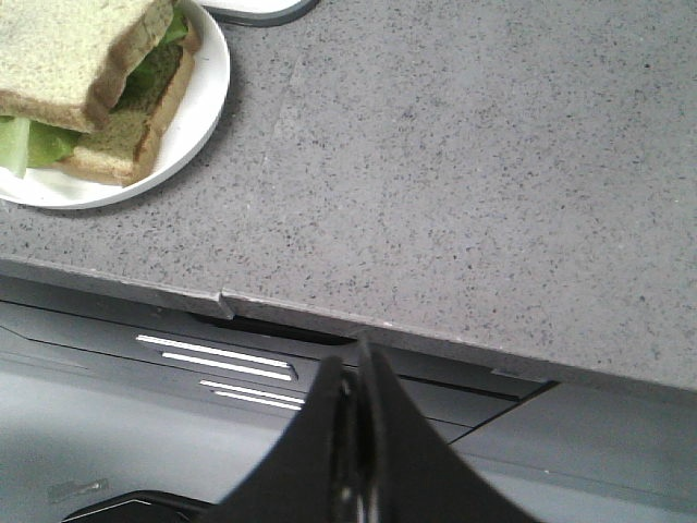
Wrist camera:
Q: what is distance of the spot at (92, 100) to the camera
[a] 2.8 centimetres
[b] 12.9 centimetres
[c] 27.3 centimetres
[d] 6.0 centimetres
A: [c] 27.3 centimetres
Q: what is distance of the spot at (520, 129) to the camera
[a] 63.4 centimetres
[b] 34.8 centimetres
[c] 19.1 centimetres
[d] 10.5 centimetres
A: [b] 34.8 centimetres
Q: what is distance of the spot at (509, 102) to the camera
[a] 18.4 centimetres
[b] 35.7 centimetres
[c] 4.9 centimetres
[d] 9.5 centimetres
A: [b] 35.7 centimetres
Q: what is distance of the spot at (225, 289) to the camera
[a] 62.3 centimetres
[b] 30.4 centimetres
A: [b] 30.4 centimetres
